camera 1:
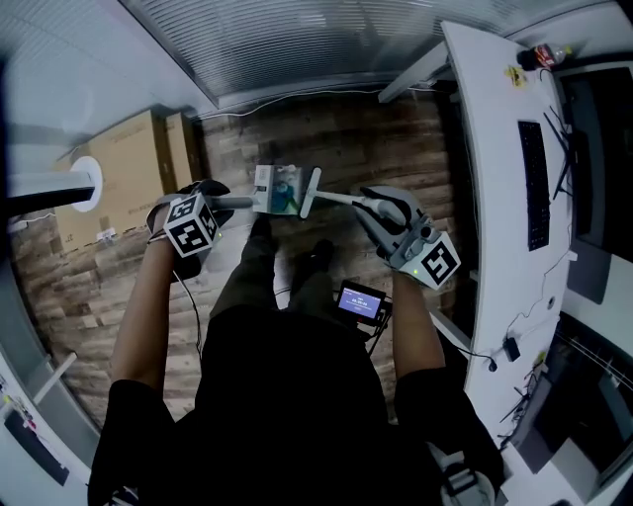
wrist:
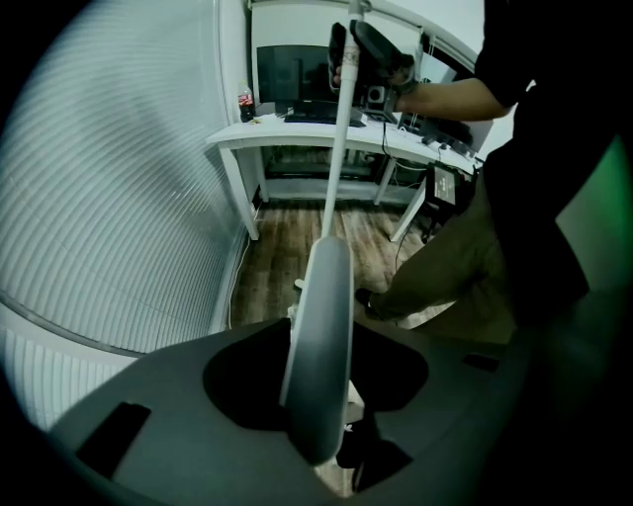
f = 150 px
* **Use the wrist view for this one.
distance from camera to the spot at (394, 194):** 5 feet
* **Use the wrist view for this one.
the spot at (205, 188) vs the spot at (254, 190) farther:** the spot at (254, 190)
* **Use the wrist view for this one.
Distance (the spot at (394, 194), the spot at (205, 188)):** 5 feet
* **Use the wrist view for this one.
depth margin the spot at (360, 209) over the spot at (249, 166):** 1 foot
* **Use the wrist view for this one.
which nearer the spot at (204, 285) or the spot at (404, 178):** the spot at (204, 285)
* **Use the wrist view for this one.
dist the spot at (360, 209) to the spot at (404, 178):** 3 feet
